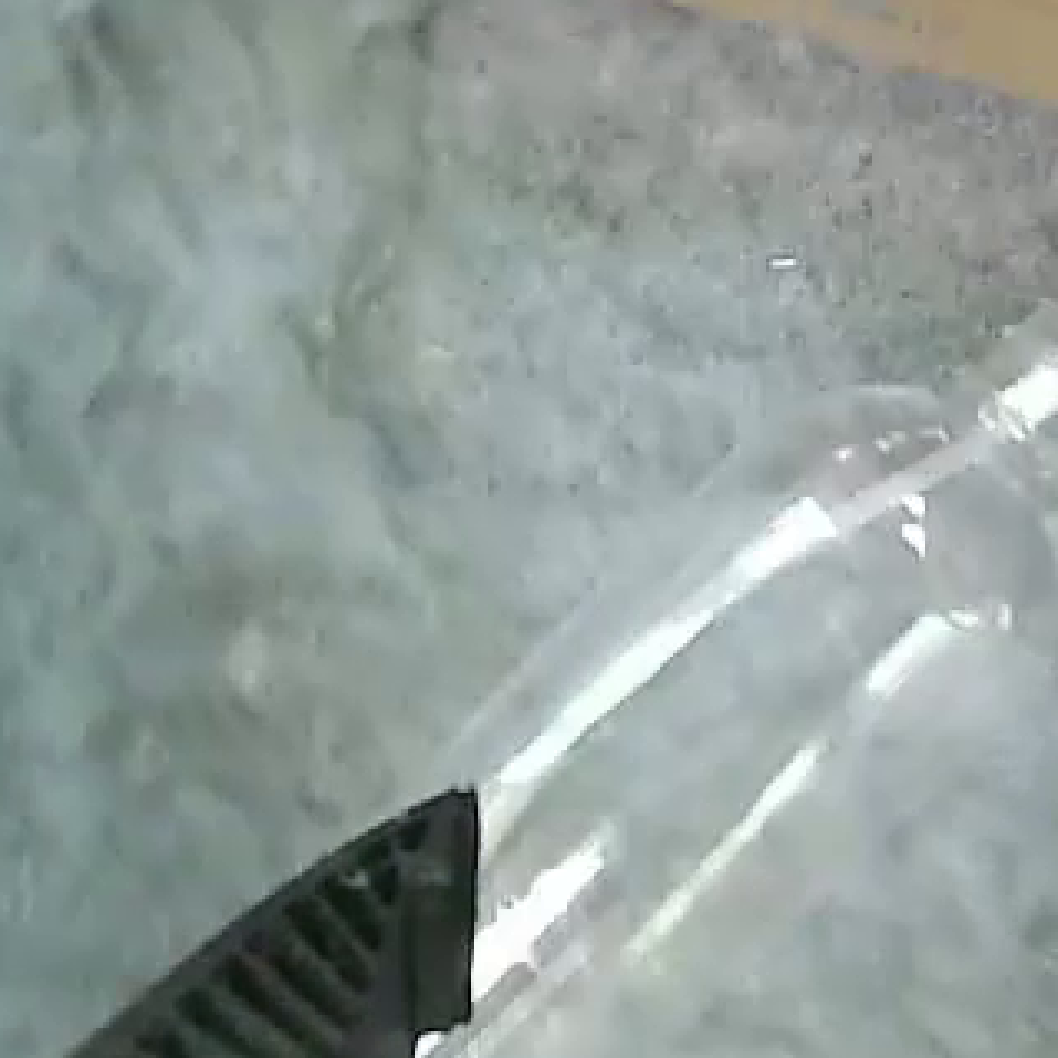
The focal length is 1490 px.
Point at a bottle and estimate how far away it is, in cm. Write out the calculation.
Location: (870, 572)
Endpoints: (830, 403), (1030, 700)
Apparent size = √((1030 - 830)² + (700 - 403)²) = 358 px
Real size ≈ 4.5 cm
Distance from the camera = focal length · real size / apparent size = 1490 · 4.5 / 358 = 18.7 cm
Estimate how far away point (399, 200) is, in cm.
19.5
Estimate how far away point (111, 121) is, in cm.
20.1
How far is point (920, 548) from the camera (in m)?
0.190
